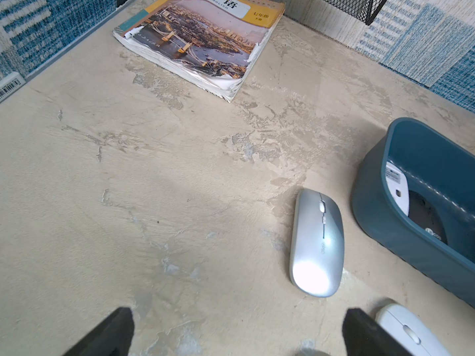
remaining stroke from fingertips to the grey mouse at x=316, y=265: 97 mm.
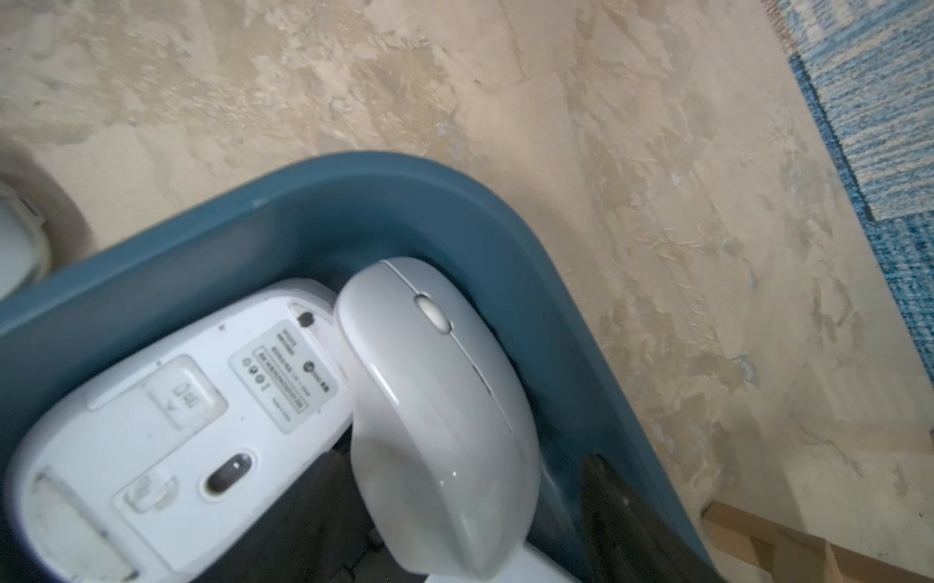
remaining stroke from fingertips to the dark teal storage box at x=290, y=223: 21 mm.
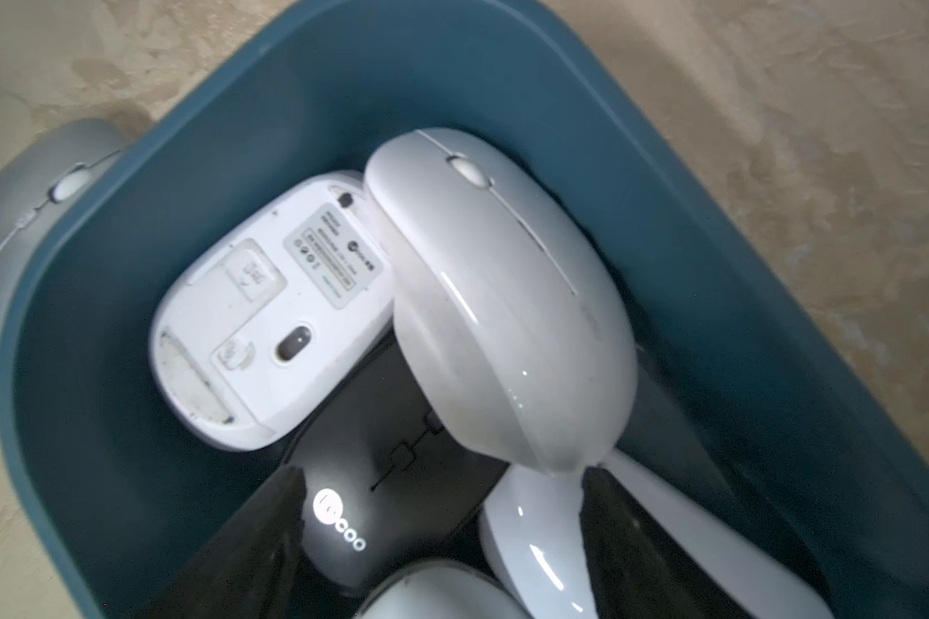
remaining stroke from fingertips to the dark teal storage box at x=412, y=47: 58 mm.
